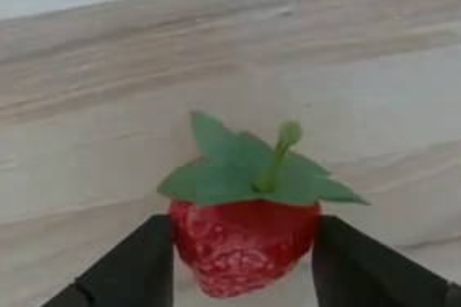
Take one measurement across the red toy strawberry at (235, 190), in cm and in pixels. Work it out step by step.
Physical size ≈ 3.3 cm
Endpoints: (197, 146), (297, 261)
Size in pixels = √((297 - 197)² + (261 - 146)²) = 152 px
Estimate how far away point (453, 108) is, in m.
0.132
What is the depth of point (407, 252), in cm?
13.8
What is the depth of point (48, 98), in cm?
12.3
